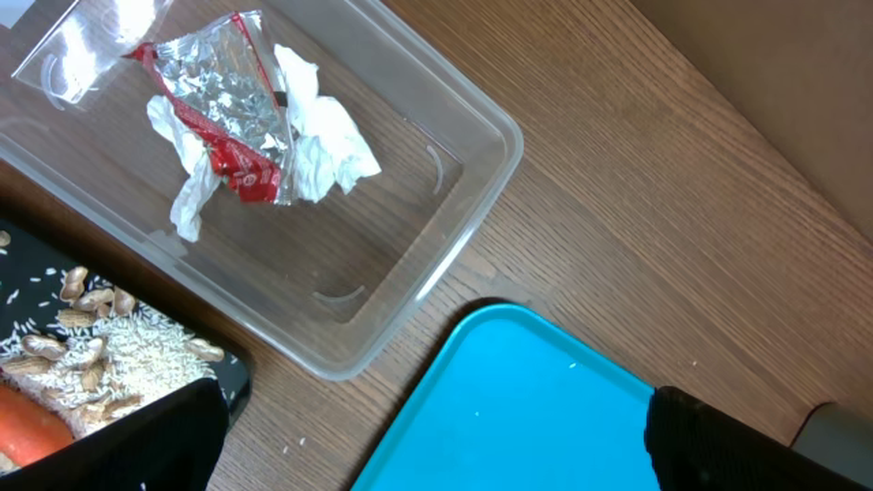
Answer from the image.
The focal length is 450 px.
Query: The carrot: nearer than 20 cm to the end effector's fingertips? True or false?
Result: False.
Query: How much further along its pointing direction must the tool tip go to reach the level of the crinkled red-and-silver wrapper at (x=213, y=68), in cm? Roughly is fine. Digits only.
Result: 22
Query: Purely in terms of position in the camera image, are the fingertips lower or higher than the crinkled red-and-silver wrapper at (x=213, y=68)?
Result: Lower.
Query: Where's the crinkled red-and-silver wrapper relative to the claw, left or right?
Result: left
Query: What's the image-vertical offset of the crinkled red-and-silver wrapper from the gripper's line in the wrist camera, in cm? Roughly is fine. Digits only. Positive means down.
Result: -5
